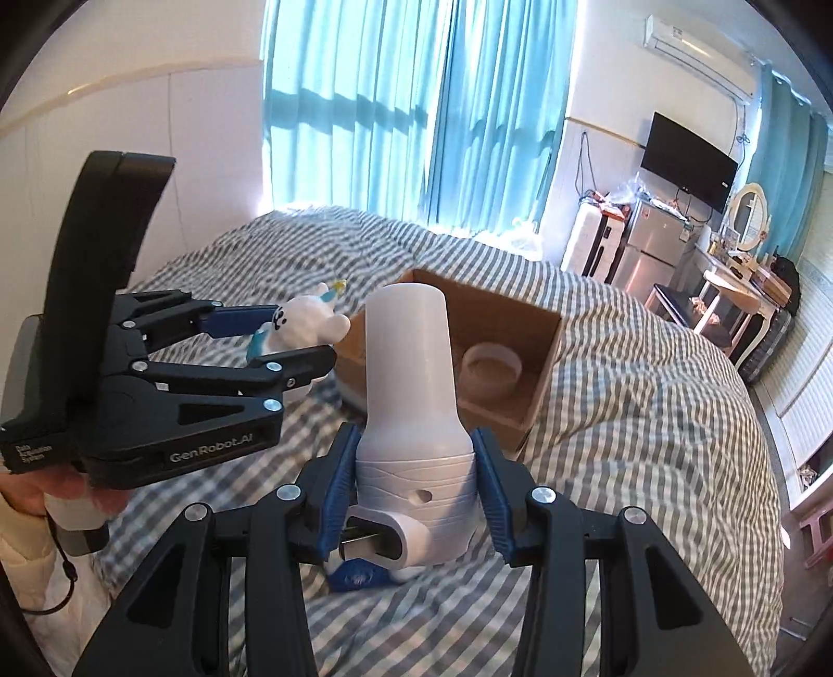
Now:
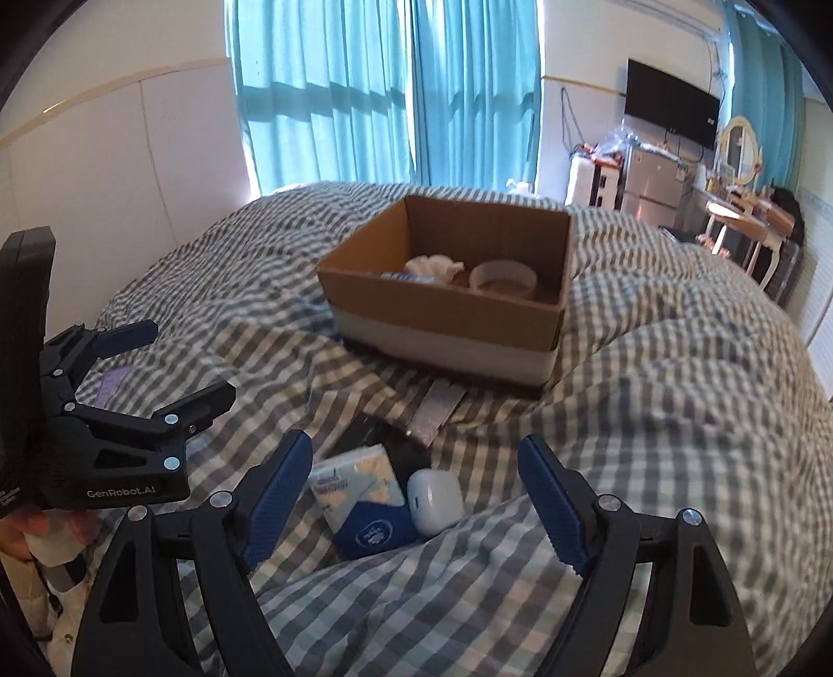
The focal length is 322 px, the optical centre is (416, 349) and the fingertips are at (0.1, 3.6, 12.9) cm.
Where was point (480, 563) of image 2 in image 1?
[432, 611]
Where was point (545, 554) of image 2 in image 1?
[475, 613]
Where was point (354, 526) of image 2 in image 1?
[345, 571]
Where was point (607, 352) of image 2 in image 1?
[566, 446]
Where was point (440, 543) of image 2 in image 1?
[407, 591]
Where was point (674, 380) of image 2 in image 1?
[613, 486]
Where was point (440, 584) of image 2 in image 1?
[404, 621]
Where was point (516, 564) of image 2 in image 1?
[455, 616]
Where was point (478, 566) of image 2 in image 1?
[430, 613]
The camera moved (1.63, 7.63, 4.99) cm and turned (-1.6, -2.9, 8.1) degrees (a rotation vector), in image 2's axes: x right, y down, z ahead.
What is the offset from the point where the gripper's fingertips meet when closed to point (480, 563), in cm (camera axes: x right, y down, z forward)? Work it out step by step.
Match in image 1: (432, 611)
Lens distortion: too large to triangulate
Depth by eye ≈ 12.8 cm
Right of the camera ≈ 3.1 cm
Down from the camera ≈ 10.3 cm
Offset = (right, down, depth) − fingertips = (3.1, 10.3, 12.8) − (0.1, 3.6, 12.9) = (3.0, 6.7, -0.1) cm
Between the fingers? no
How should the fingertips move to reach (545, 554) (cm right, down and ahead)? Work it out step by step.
Match in image 1: (475, 613)
Lens distortion: too large to triangulate
Depth by eye ≈ 11.9 cm
Right of the camera ≈ 6.0 cm
Down from the camera ≈ 9.6 cm
Offset = (right, down, depth) − fingertips = (6.0, 9.6, 11.9) − (0.1, 3.6, 12.9) = (5.9, 6.0, -1.0) cm
Between the fingers? no
